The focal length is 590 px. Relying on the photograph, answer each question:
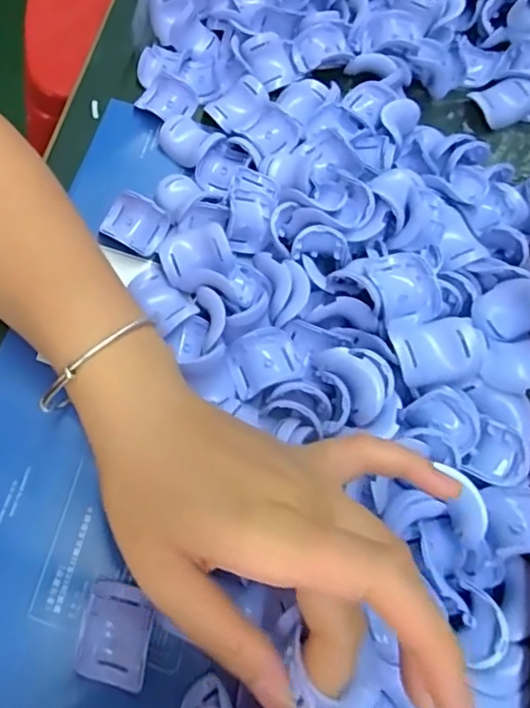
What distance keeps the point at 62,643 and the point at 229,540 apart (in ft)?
0.436

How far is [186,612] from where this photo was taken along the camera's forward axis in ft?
0.758

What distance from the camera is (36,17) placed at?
67.3 cm

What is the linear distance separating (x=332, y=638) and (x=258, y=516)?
50 mm

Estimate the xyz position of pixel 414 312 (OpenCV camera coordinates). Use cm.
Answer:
(7.3, -2.7, 33.3)

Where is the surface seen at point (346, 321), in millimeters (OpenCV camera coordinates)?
(40, -23, 335)

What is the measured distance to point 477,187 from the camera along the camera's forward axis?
1.211ft

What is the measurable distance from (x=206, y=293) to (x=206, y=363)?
1.51 inches

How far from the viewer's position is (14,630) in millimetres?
288

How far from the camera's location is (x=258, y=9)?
0.390m

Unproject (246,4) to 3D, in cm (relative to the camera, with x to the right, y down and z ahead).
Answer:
(-1.1, -25.3, 38.9)

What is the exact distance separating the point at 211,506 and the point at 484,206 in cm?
26.2

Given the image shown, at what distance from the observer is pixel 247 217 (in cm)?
34.2

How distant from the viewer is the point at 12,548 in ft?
0.969

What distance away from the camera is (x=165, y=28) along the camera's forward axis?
1.259 ft

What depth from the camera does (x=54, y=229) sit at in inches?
11.23

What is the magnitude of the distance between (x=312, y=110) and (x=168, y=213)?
118 mm
